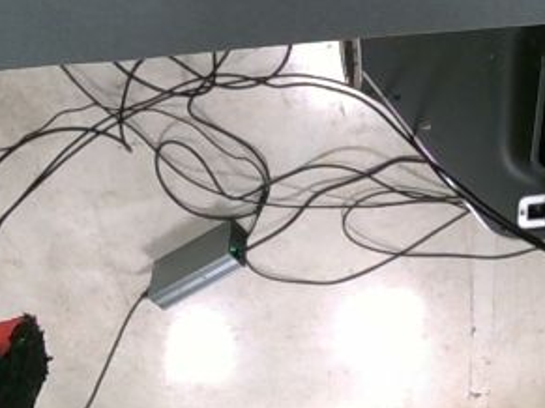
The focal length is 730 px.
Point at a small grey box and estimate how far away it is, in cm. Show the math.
Location: (212, 255)
Endpoints: (149, 289), (246, 237)
Span in the image = √((246 - 149)² + (289 - 237)²) = 110 px
True span ≈ 21.4 cm
Depth = focal length · true span / span in the image = 730 · 21.4 / 110 = 142.0 cm
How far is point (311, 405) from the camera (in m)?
1.81
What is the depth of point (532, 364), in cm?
175.0
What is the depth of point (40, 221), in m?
1.40
